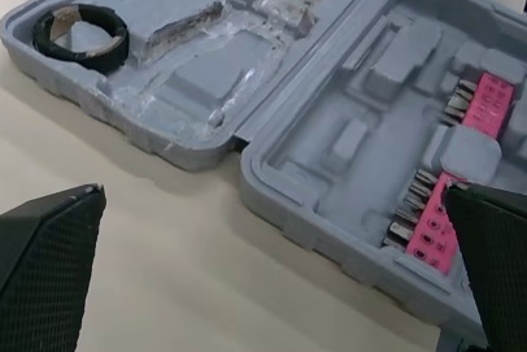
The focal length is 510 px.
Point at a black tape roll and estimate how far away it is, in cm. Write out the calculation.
Location: (53, 24)
Endpoints: (38, 20), (129, 48)
Size in pixels = sqrt((129 - 38)^2 + (48 - 20)^2) = 95 px
Actual size ≈ 4.3 cm
Depth = focal length * actual size / size in pixels = 510 * 4.3 / 95 = 23.1 cm
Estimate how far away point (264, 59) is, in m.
0.246
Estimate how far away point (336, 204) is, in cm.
20.1
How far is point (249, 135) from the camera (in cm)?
20.1
